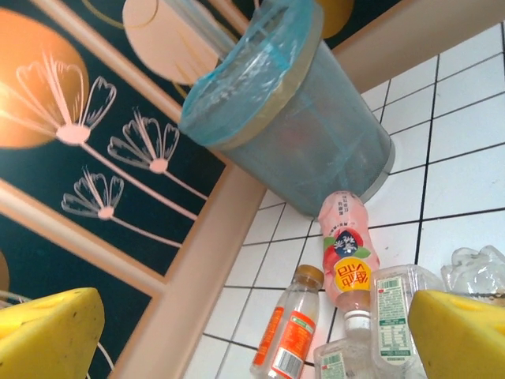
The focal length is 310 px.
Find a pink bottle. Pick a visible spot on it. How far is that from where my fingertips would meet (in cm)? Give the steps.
Where the fingertips would meet: pixel (255, 305), depth ≈ 9.4 cm
Pink bottle: pixel (349, 260), depth ≈ 36.6 cm
Forward = object depth − fingertip depth = 36.6 − 9.4 = 27.2 cm
Right of the fingertips ≈ 11.5 cm
Down from the fingertips ≈ 4.8 cm
Distance = √(forward² + right² + down²) = √(27.2² + 11.5² + 4.8²) = 29.9 cm
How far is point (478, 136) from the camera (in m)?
0.416
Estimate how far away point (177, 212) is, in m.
0.679
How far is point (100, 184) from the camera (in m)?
0.594
